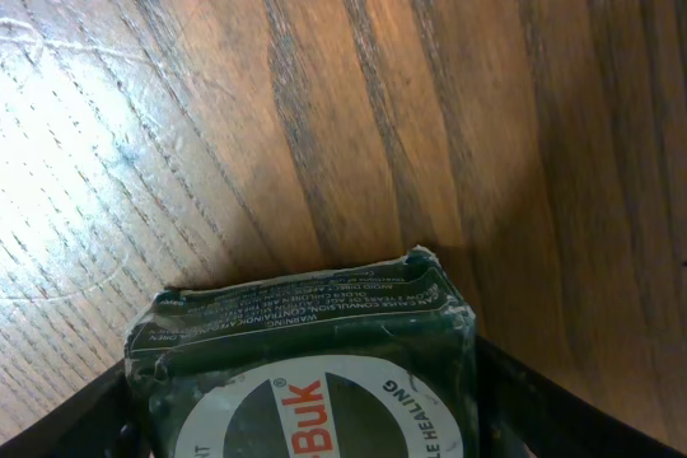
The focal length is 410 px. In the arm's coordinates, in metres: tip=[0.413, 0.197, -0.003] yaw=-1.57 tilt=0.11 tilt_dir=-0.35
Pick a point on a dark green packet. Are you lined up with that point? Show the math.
Dark green packet: at (313, 364)
Going straight down, the gripper lands at: (293, 378)
Error right in the image ≈ 0.003 m
Error up in the image ≈ 0.018 m
Image right, in the arm's axes = (cos(yaw), sin(yaw)) = (cos(-1.57), sin(-1.57)) = (0.001, -1.000)
Image up, in the arm's axes = (-sin(yaw), cos(yaw)) = (1.000, 0.001)
Move = error right · image right + error up · image up = 0.003 · (0.001, -1.000) + 0.018 · (1.000, 0.001) = (0.018, -0.003) m
Target = tip + move = (0.413, 0.197) + (0.018, -0.003) = (0.431, 0.194) m
Length of the move = √(0.018² + (-0.003)²) = 0.018 m
Lined up (within 0.02 m)? 0.018 < 0.02, so yes
